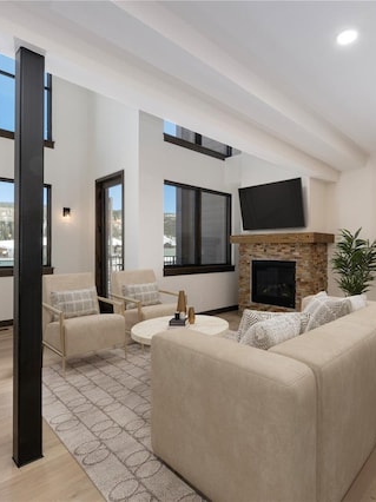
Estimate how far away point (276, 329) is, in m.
1.798
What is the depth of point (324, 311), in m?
2.297
